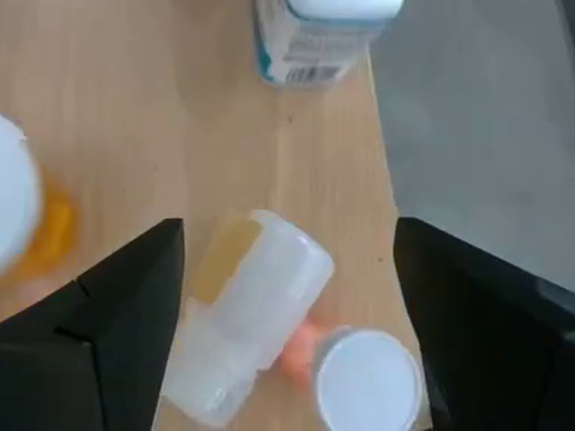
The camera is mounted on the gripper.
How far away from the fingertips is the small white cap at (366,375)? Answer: 3.7 cm
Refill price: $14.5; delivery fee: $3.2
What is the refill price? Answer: It is $14.5.
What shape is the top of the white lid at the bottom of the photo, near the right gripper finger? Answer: The top of the lid is round.
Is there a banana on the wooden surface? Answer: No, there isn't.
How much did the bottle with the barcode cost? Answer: The photo can't tell me that.
